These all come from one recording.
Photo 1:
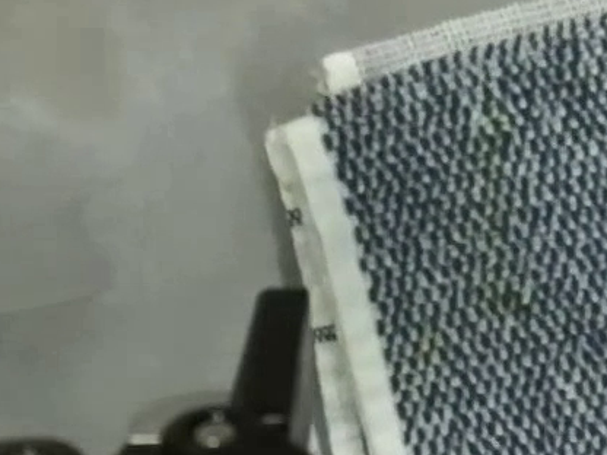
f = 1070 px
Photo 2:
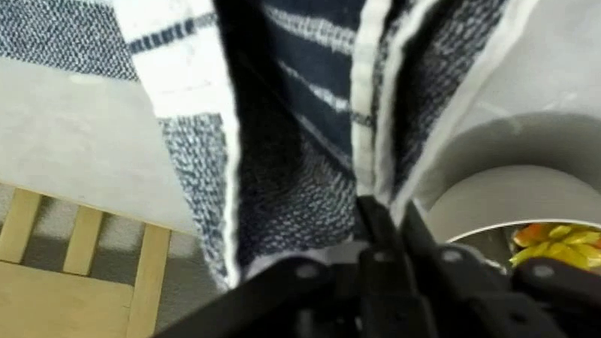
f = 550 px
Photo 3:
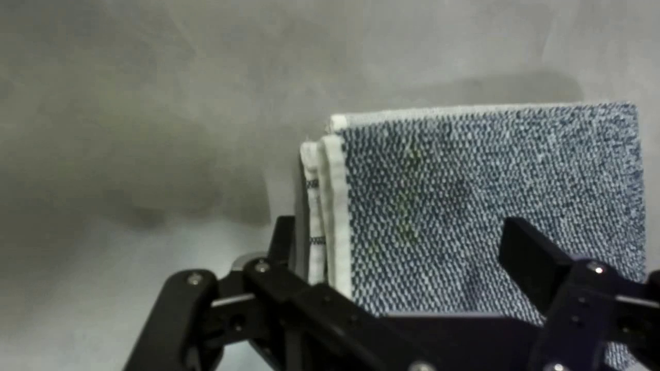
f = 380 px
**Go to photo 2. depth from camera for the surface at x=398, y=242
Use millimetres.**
Looks like 136 mm.

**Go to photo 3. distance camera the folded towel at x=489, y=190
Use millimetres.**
184 mm.

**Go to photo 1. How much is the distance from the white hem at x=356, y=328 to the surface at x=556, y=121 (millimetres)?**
~59 mm

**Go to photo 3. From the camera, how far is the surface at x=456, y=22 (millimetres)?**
The surface at x=456, y=22 sits about 210 mm away.

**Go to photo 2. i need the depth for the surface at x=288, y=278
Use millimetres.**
I'd estimate 116 mm.

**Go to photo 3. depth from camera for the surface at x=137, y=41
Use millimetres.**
Depth: 148 mm.

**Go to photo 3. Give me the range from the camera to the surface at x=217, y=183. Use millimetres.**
Close to 166 mm.

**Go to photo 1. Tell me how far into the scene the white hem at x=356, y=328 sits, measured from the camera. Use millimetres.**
About 217 mm from the camera.

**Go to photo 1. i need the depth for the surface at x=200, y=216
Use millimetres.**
239 mm or so.

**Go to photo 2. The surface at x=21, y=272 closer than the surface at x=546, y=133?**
Nope.

